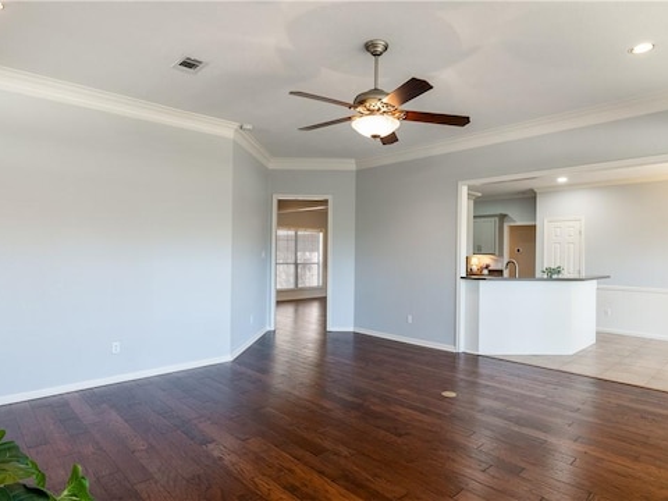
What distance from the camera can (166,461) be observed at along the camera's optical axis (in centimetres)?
275

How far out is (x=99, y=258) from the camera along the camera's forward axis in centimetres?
425

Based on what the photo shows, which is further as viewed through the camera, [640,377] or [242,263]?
[242,263]

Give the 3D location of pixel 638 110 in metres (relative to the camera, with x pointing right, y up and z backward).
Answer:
(2.93, 1.35, -3.80)

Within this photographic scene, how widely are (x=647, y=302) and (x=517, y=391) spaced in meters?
4.15

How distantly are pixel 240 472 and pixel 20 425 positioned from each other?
194cm

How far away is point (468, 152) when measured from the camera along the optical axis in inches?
208

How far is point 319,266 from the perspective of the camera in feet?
39.2

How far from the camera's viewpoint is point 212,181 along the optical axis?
4962 millimetres

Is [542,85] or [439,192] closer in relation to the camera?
[542,85]

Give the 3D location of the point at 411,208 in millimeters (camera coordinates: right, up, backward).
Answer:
(1131, 614, -5993)

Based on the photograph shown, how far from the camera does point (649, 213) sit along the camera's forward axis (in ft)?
20.7

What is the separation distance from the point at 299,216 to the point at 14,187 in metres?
7.75

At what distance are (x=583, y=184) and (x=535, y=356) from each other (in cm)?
367

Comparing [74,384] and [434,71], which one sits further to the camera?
[74,384]

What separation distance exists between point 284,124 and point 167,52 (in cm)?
176

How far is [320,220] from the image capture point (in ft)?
38.4

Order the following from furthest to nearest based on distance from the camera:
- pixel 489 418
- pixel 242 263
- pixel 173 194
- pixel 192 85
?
pixel 242 263
pixel 173 194
pixel 192 85
pixel 489 418

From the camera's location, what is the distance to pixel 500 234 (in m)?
8.84

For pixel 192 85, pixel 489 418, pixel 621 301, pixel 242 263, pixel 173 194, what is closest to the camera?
pixel 489 418

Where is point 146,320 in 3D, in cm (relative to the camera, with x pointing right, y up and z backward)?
(-190, -72, -454)

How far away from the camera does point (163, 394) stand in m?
3.98

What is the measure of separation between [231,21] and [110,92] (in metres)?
1.95
